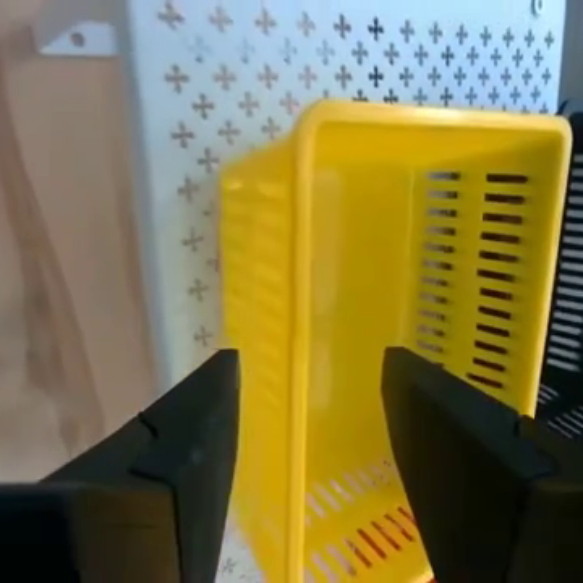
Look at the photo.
Would moving the gripper 5 centimeters in its pointing direction leave it still before the yellow tray at x=407, y=324? (Y/N)
Answer: Y
Is the gripper pointing at the yellow tray at x=407, y=324 tightly enough, meaning within 4 centimeters? (Y/N)
Answer: N
